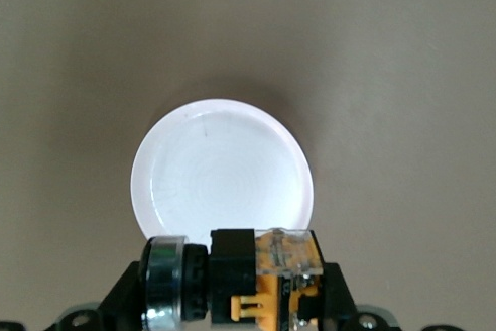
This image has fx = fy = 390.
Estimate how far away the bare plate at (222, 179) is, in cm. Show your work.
True span: about 17.8 cm
Opposite edges: (131, 185), (303, 155)
Span in pixels = sqrt((303 - 131)^2 + (185 - 155)^2) = 175 px
Distance = focal length * true span / span in pixels = 390 * 17.8 / 175 = 39.7 cm
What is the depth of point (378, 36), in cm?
36.8
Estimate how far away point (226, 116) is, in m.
0.386
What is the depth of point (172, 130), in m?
0.396
